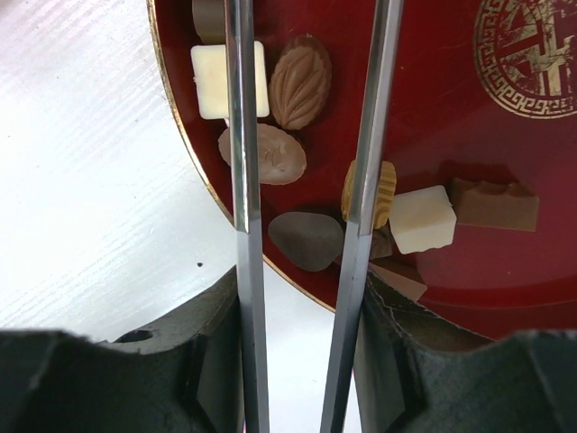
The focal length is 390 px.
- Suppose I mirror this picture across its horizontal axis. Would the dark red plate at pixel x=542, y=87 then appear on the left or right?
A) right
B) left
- A)
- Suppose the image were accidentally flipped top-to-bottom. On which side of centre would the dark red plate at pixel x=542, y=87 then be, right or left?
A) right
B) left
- A)
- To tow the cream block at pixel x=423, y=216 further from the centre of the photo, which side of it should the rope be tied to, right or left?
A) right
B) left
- A)
